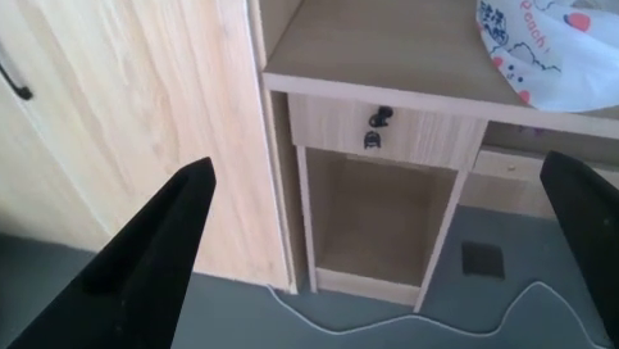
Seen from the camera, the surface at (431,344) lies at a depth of 0.987 metres.
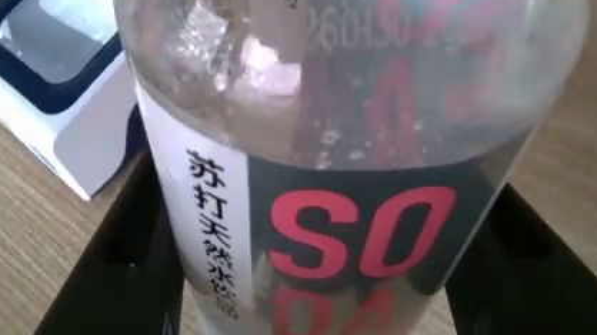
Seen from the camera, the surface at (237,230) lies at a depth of 0.070 metres.
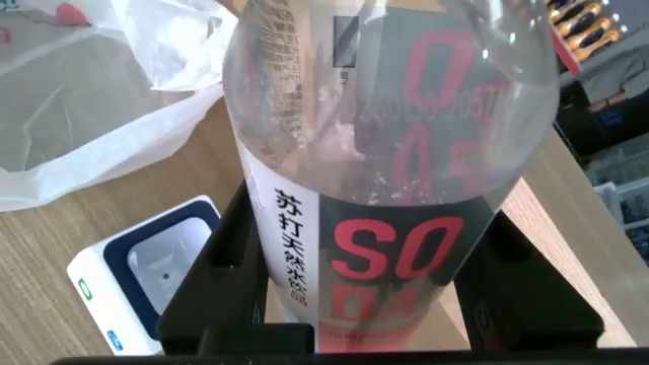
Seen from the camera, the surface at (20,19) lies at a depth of 0.317 metres.
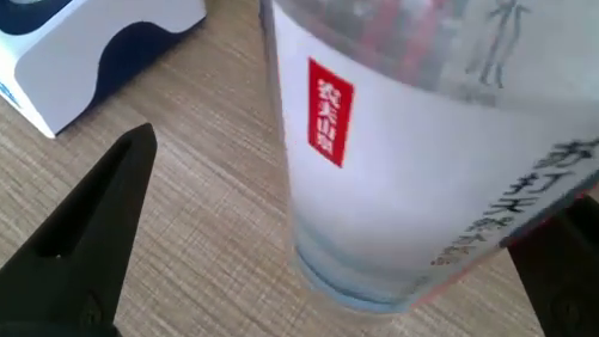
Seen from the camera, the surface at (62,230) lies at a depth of 0.078 metres.
